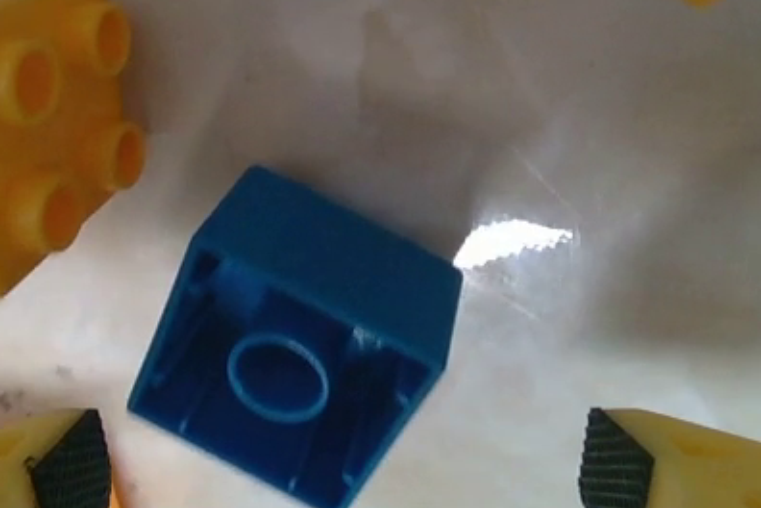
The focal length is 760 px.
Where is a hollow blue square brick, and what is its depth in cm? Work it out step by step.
Position in the image: (306, 326)
Opposite edges: (234, 463), (363, 218)
Apparent span = √((363 − 234)² + (463 − 218)²) = 277 px
True span ≈ 3.6 cm
Distance from the camera = focal length × true span ÷ apparent span = 760 × 3.6 ÷ 277 = 9.9 cm
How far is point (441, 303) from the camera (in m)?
0.094
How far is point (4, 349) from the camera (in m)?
0.135
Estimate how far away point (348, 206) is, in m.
0.105
